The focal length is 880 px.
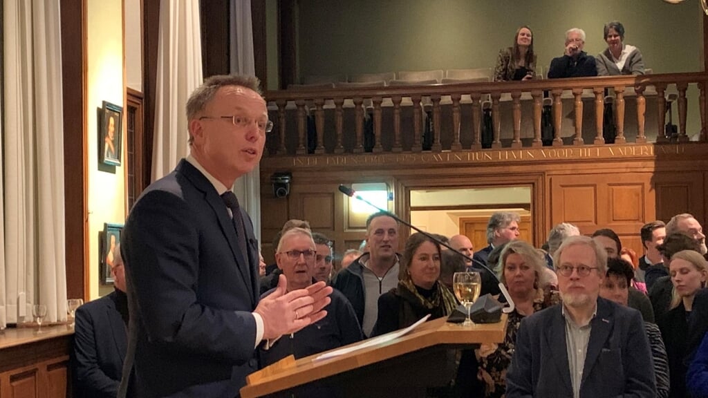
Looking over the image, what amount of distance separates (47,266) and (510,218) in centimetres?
316

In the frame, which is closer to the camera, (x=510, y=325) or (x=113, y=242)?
(x=510, y=325)

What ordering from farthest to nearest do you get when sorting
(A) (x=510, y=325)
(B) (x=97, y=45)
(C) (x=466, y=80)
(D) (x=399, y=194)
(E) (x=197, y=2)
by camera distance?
1. (C) (x=466, y=80)
2. (D) (x=399, y=194)
3. (E) (x=197, y=2)
4. (B) (x=97, y=45)
5. (A) (x=510, y=325)

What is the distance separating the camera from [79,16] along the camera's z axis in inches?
207

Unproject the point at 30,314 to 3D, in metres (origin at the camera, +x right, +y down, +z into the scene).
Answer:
(-1.58, 0.57, 4.32)

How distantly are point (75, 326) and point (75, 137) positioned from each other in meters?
1.49

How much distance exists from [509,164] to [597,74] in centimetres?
128

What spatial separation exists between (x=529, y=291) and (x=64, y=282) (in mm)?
2370

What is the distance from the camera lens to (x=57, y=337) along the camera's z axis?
13.0 feet

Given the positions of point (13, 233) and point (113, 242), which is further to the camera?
point (113, 242)

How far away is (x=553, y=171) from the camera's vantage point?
8281 millimetres

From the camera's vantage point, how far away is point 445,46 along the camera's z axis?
1203 centimetres

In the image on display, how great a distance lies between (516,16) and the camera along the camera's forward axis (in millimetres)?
11898

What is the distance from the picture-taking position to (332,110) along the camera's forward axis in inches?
353

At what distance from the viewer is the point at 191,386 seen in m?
1.85

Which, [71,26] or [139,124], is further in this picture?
[139,124]

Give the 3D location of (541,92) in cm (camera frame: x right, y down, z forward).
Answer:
(177, -100, 835)

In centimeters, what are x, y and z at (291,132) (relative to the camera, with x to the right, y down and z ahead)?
(-64, -68, 900)

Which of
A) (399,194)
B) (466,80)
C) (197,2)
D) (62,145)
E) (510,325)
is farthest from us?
(466,80)

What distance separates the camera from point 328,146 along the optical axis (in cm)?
901

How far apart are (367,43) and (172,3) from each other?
5664 mm

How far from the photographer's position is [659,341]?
11.5ft

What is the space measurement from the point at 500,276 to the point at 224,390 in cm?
255
